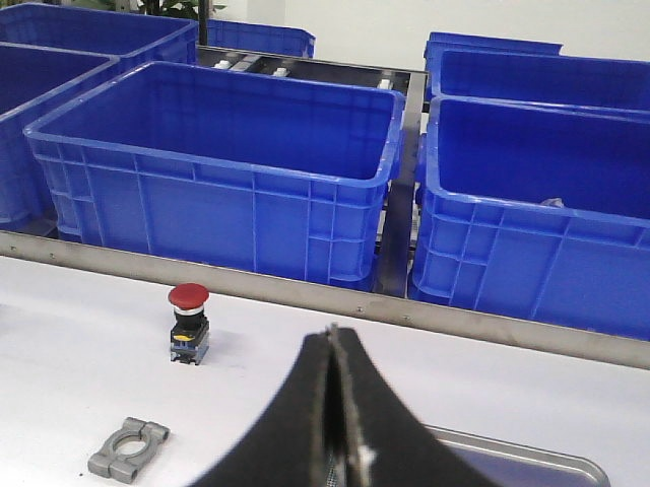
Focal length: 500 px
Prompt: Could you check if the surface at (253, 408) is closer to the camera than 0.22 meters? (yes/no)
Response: no

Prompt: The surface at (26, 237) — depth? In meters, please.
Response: 0.655 meters

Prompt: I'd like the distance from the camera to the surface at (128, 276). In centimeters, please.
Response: 65.0 centimeters

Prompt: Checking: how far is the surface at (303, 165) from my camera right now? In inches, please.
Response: 33.7 inches

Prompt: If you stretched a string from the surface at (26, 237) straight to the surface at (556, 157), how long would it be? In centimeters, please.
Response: 75.0 centimeters

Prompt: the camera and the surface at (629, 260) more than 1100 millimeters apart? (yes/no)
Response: no

